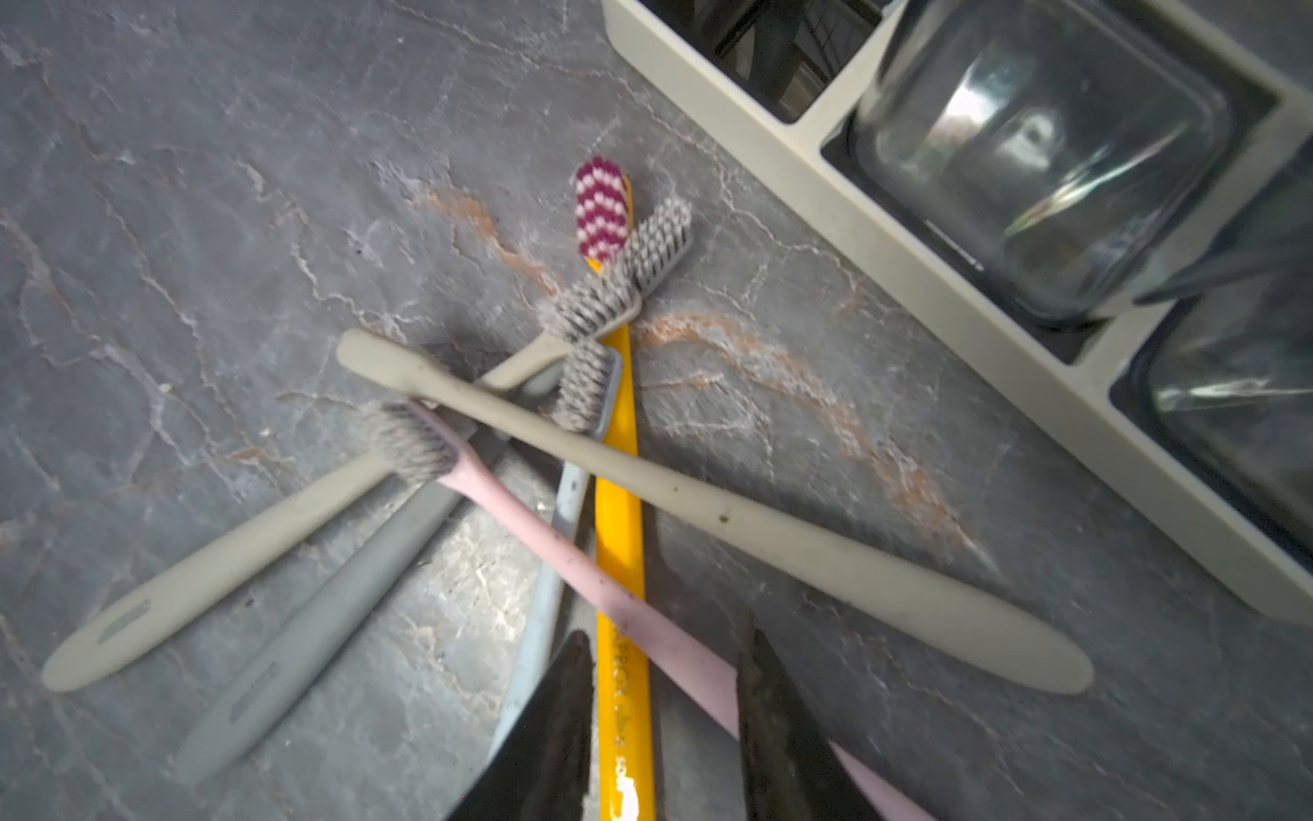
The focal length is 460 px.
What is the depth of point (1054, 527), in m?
0.111
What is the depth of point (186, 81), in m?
0.140
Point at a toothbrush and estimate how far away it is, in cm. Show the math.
Pixel: (923, 603)
Endpoints: (343, 335), (1091, 681)
Size in the image = √((1091 − 343)² + (681 − 335)²) = 824 px
Physical size ≈ 19.2 cm
Depth = focal length × physical size / size in the image = 460 × 19.2 / 824 = 10.7 cm
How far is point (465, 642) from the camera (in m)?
0.119
